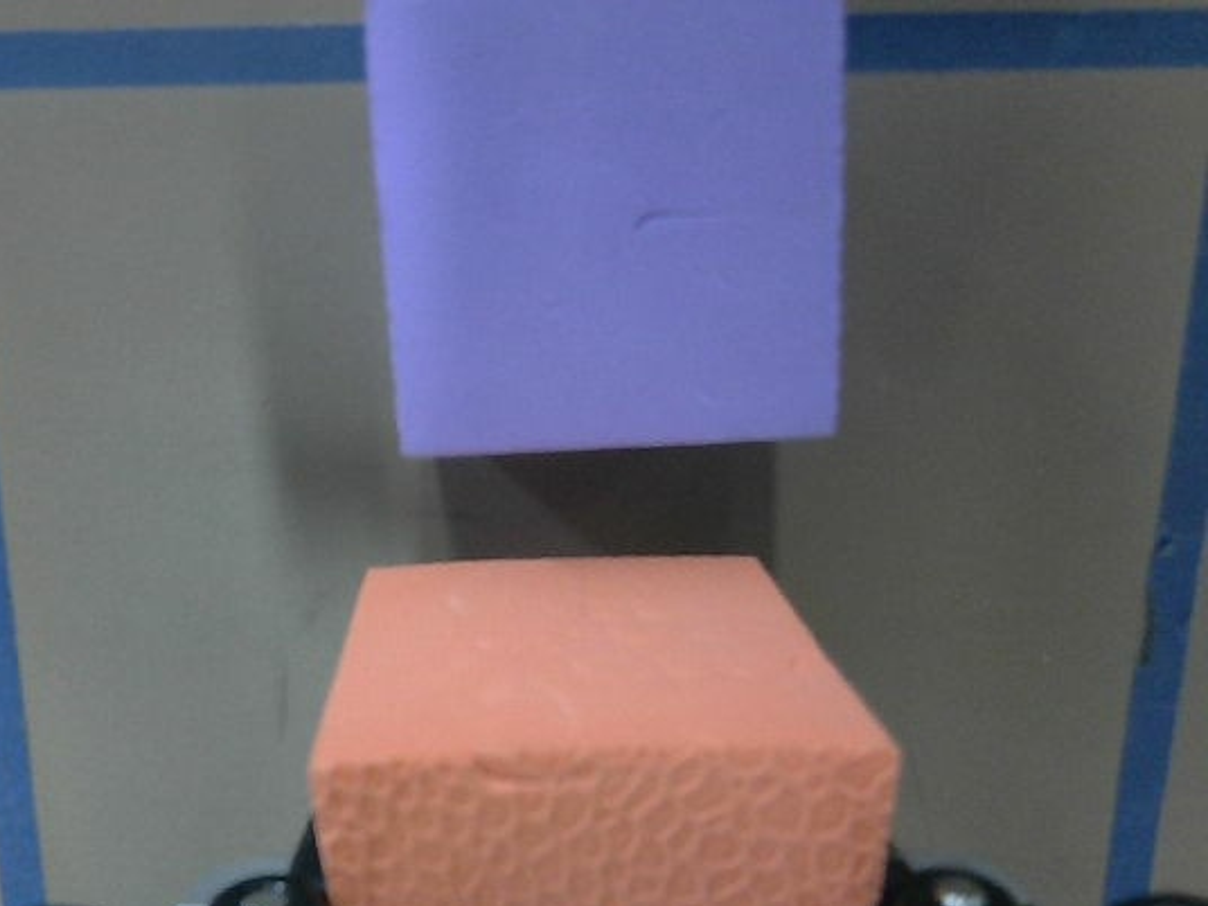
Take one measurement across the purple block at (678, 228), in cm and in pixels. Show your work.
Actual size ~ 6.0 cm
Edges: (382, 228), (841, 228)
Size in pixels = 841 - 382 = 459 px
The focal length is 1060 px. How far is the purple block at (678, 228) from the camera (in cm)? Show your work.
Depth = focal length * actual size / size in pixels = 1060 * 6.0 / 459 = 13.9 cm
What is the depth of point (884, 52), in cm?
19.1
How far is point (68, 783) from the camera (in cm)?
22.4
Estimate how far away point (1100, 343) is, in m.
0.20
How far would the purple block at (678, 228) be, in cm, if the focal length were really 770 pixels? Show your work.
Depth = focal length * actual size / size in pixels = 770 * 6.0 / 459 = 10.1 cm
